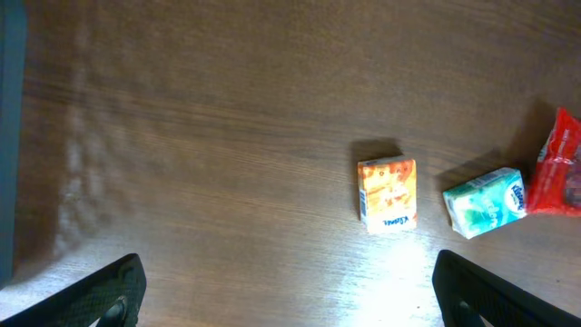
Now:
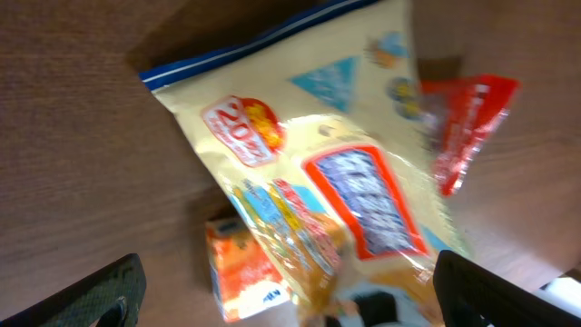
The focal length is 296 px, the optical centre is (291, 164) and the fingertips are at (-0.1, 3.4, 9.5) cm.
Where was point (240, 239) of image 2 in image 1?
[380, 168]
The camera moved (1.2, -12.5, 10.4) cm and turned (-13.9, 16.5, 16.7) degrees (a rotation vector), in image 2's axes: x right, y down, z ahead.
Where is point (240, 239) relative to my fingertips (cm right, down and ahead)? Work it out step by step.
Same point in image 1: (380, 168)
Lens distortion: small
Without the rotation = (380, 168) rotated by (13.9, -16.5, -16.7) degrees = (281, 83)
Disparity in y = 83 - 239 = -156 px
Pixels from centre = 83 - 164 = -81 px
Depth = (focal length · move down - pixels from centre · move ahead) / disparity = (296 · (-12.5) - (-81) · 10.4) / (-156) = (-3700 - (-842.4)) / (-156) = -2857.6 / (-156) = 18.3 cm
Right of the camera = (x - centre x) · depth / focal length = (240 - 291) · 18.3 / 296 = -3.2 cm
Down from the camera = (y - centre y) · depth / focal length = (239 - 164) · 18.3 / 296 = 4.6 cm
From the fingertips = (right, down, depth) - fingertips = (-3.2, 4.6, 18.3) - (-0.1, 3.4, 9.5) = (-3.1, 1.2, 8.8) cm
Would the fingertips close on that exact spot? no
